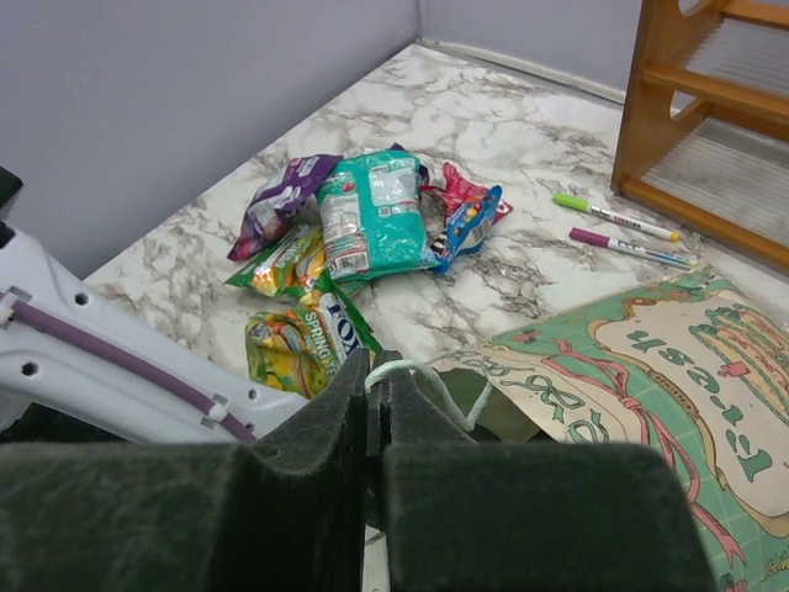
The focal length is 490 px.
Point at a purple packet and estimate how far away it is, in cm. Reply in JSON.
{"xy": [269, 215], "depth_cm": 56.6}
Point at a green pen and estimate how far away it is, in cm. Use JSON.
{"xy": [565, 200], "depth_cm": 56.5}
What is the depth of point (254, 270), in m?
0.574
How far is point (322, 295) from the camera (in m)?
0.462
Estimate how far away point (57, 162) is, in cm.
62.4
